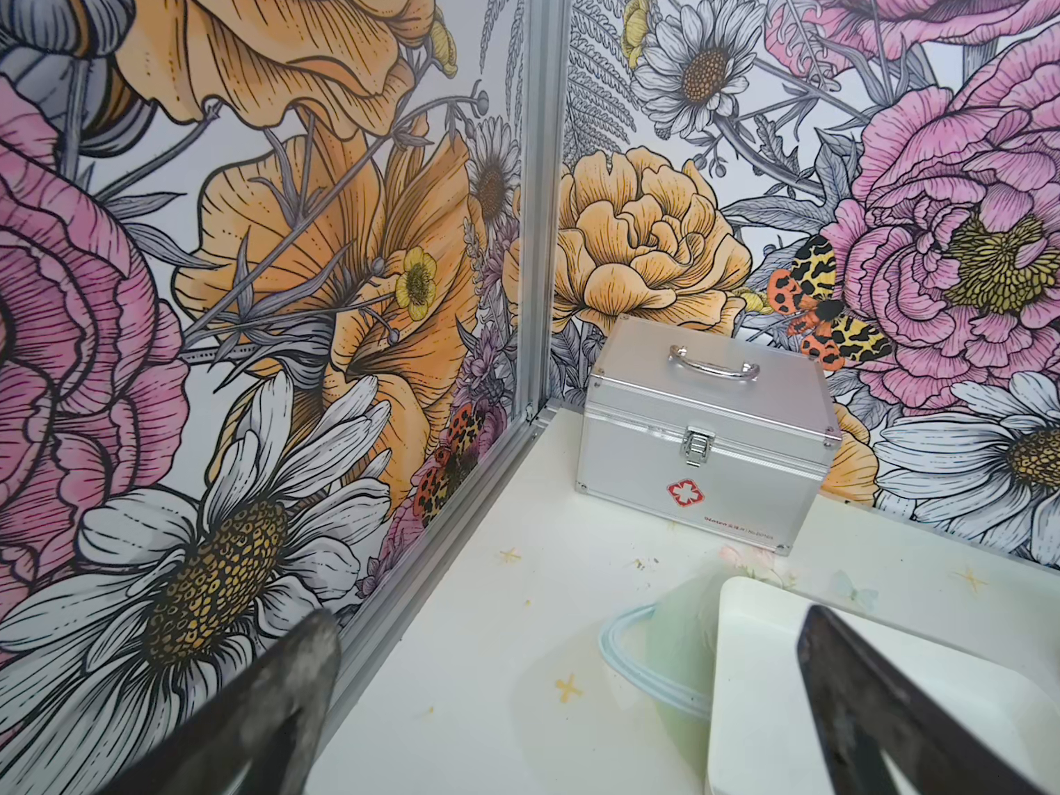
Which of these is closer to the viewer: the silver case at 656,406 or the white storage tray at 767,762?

the white storage tray

